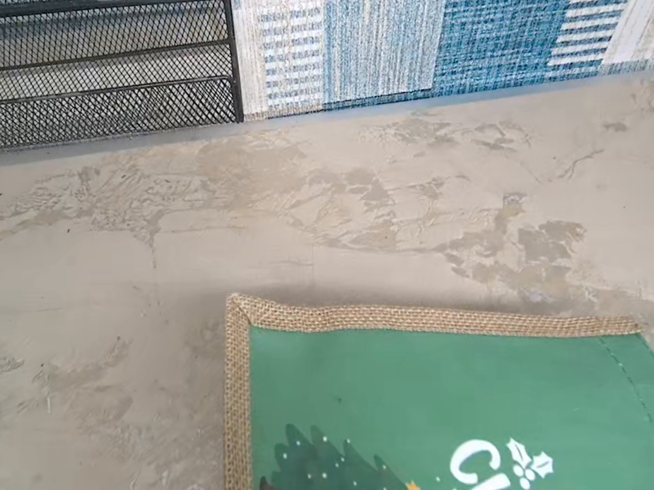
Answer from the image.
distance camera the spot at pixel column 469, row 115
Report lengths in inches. 20.5 inches
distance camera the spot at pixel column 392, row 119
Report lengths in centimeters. 51.8 centimeters
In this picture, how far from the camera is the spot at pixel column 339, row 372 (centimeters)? 31.3 centimeters
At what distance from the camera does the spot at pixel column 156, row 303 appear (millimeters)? 380 millimeters
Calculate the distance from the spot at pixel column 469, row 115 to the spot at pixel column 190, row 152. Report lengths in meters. 0.299 meters
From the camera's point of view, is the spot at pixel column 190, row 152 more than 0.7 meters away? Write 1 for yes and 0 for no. 0
